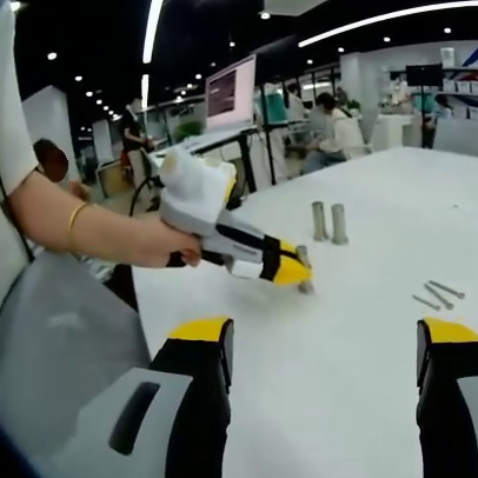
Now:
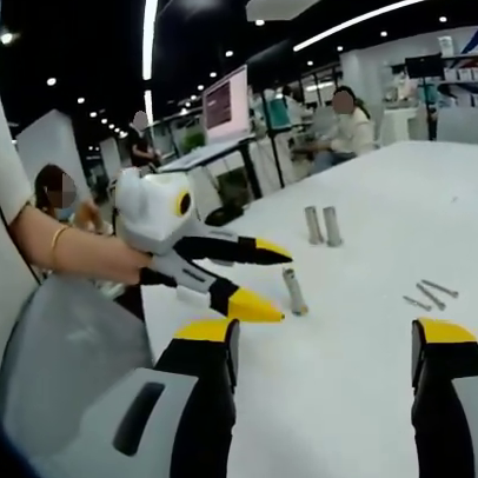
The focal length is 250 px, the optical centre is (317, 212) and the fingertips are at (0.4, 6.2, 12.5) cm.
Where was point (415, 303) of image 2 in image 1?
[423, 302]
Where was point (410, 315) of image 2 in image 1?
[417, 314]
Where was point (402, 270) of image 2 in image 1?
[406, 270]
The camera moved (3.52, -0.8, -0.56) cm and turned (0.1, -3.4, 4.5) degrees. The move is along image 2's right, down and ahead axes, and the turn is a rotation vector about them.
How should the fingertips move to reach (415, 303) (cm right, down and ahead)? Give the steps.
In image 1: (423, 302)
Lens distortion: too large to triangulate
Estimated depth ≈ 25.6 cm
Right of the camera ≈ 11.1 cm
Down from the camera ≈ 10.3 cm
Offset = (right, down, depth) − fingertips = (11.1, 10.3, 25.6) − (0.4, 6.2, 12.5) = (10.7, 4.1, 13.1) cm
Would the fingertips close on that exact spot? no
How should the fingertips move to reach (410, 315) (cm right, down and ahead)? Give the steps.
In image 1: (417, 314)
Lens distortion: too large to triangulate
Estimated depth ≈ 24.2 cm
Right of the camera ≈ 10.1 cm
Down from the camera ≈ 11.2 cm
Offset = (right, down, depth) − fingertips = (10.1, 11.2, 24.2) − (0.4, 6.2, 12.5) = (9.7, 5.0, 11.7) cm
Would the fingertips close on that exact spot? no
